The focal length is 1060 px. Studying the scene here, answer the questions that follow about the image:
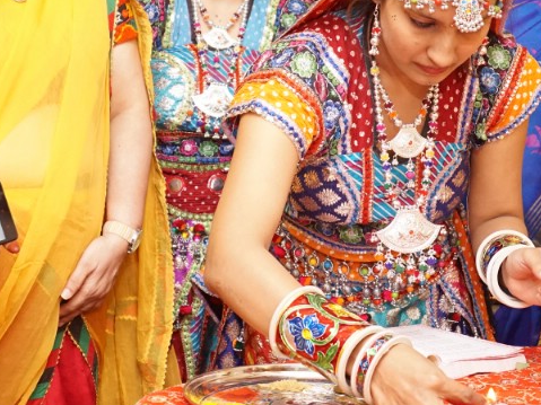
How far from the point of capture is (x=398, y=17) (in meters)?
1.82

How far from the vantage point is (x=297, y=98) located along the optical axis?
181 cm

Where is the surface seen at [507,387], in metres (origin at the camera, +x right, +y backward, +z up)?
(0.33, -1.54, -0.26)

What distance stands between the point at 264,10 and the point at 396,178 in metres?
1.08

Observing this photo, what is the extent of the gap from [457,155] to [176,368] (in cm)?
97

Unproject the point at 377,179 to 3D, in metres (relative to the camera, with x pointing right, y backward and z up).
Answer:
(0.20, -1.96, 0.04)

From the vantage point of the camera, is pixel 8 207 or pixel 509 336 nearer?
pixel 8 207

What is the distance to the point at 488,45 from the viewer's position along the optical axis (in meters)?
2.05

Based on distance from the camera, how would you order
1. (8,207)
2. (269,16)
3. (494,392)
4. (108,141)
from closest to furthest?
(494,392) < (8,207) < (108,141) < (269,16)

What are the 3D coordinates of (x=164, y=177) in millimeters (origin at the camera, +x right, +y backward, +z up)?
(-266, -2661, 63)

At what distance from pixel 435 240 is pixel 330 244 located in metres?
0.20

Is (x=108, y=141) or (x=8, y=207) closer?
(x=8, y=207)

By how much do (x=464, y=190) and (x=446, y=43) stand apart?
381 millimetres

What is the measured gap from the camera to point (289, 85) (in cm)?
182

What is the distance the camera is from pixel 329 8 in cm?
201

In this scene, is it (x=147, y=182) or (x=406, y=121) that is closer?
(x=406, y=121)

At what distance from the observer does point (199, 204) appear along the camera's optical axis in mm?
2682

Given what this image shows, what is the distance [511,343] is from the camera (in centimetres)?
283

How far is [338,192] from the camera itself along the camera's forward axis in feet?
6.38

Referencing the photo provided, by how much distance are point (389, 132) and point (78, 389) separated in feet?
2.94

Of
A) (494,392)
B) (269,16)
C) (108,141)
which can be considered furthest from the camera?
(269,16)

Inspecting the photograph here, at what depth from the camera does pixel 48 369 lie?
2.26 meters

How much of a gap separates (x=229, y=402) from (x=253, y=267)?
21 centimetres
